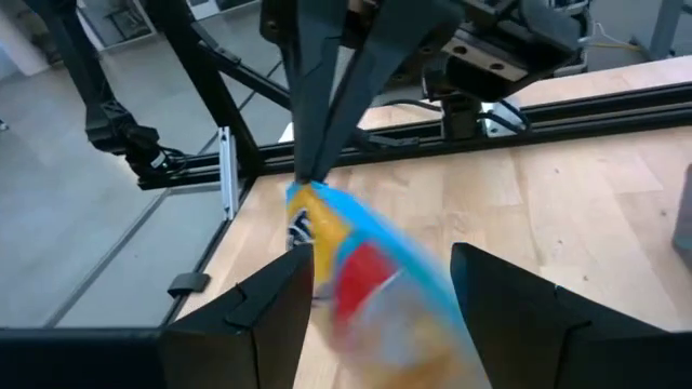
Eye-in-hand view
[INFO] nearest to cam (pixel (383, 131)|pixel (585, 305)): pixel (585, 305)
[INFO] range delta pixel (32, 268) minus pixel (317, 83) (centimeters): 198.3
[INFO] camera depth of pixel (373, 35) (centimeters): 12.5
[INFO] range pixel (585, 305) to pixel (383, 131) (centimeters): 54.4
[INFO] viewer distance to pixel (211, 369) (centimeters): 4.5
